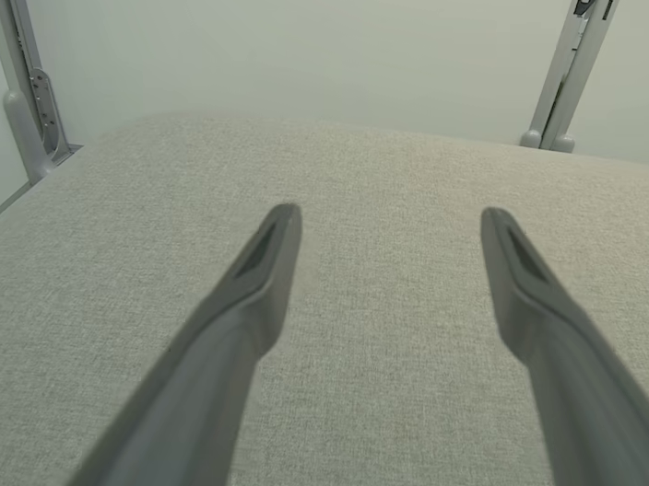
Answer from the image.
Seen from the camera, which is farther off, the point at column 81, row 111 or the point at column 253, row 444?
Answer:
point at column 81, row 111
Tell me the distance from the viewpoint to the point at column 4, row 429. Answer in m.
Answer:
0.244
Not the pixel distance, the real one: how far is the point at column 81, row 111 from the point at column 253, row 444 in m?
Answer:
0.934
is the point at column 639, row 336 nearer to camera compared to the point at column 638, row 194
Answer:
Yes
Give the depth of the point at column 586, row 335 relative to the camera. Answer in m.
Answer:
0.069
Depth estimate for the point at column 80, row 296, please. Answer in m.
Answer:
0.304
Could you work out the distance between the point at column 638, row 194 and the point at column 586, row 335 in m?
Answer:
0.455
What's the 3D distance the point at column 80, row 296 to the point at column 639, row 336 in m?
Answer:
0.365
